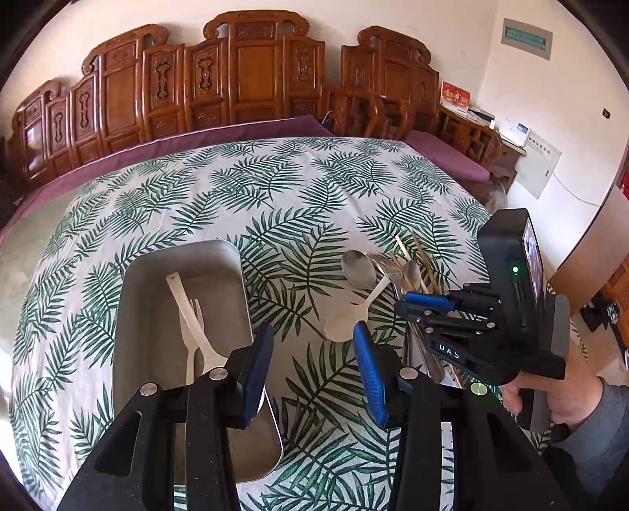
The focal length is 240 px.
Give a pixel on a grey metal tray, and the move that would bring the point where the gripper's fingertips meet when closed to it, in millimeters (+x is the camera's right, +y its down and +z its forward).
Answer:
(220, 256), offset (-94, -46, 102)

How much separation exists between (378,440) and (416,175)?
52.6cm

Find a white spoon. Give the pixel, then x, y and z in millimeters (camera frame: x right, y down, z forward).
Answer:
(189, 311), at (-114, 40, 197)

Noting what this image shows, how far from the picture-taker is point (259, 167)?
0.44 m

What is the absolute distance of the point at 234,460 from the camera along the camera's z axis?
14.0 centimetres

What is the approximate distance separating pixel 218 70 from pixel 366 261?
1175 millimetres

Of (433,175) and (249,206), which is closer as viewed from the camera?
(249,206)

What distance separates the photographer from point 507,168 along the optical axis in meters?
1.16

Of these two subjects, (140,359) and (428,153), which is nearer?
(140,359)

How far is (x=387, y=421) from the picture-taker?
0.209 feet

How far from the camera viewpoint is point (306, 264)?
0.936 feet

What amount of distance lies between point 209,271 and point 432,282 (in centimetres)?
26.8

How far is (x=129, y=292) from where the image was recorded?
18.0 cm

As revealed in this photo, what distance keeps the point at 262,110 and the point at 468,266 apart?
44.55 inches

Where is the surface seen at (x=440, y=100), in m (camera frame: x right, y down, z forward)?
(0.859, -1.132, 1.183)

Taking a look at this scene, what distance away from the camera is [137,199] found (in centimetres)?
35.0

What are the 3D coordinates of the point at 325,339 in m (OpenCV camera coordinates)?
(0.011, 0.069, 0.226)

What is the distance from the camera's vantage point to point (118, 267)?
249mm

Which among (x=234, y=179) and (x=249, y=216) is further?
(x=234, y=179)
